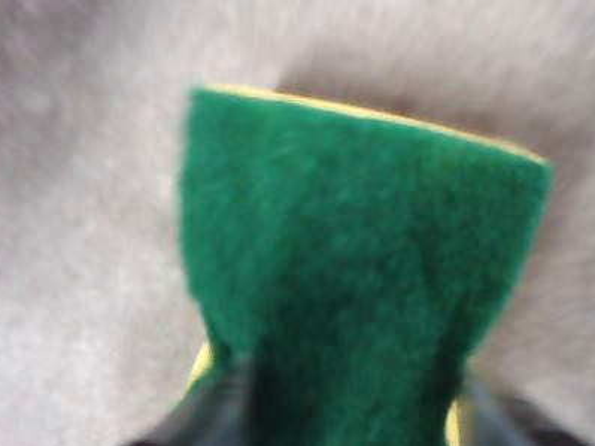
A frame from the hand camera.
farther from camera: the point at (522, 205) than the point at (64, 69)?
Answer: nope
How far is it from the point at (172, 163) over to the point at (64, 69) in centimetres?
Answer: 3.5
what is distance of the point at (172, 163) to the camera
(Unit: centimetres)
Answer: 16.3
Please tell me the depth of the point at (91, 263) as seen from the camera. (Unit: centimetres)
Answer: 16.7
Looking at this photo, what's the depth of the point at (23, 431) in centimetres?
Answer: 17.0
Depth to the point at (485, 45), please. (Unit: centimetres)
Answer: 14.9
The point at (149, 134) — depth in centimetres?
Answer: 16.5
